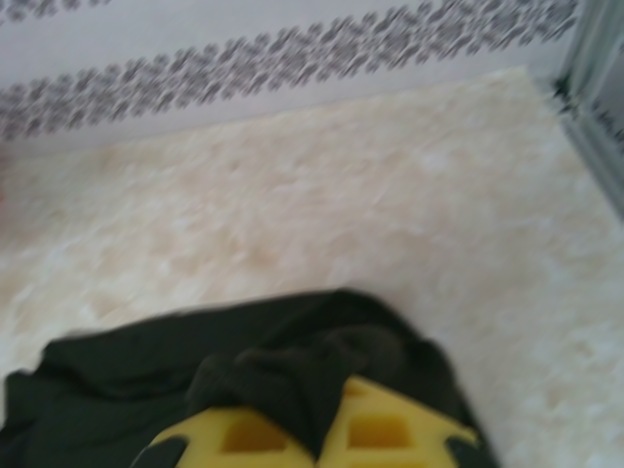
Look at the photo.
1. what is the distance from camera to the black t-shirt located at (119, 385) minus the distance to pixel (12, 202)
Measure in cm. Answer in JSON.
{"result_cm": -19.4}
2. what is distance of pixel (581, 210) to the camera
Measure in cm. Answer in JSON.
{"result_cm": 37.5}
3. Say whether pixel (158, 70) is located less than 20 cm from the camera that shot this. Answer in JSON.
{"result": false}
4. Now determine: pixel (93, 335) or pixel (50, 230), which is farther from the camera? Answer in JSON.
{"result": "pixel (50, 230)"}
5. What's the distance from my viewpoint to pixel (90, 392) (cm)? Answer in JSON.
{"result_cm": 33.3}
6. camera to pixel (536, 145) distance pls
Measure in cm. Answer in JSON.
{"result_cm": 42.7}
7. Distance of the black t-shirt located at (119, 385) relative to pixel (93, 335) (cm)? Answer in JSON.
{"result_cm": 6.7}
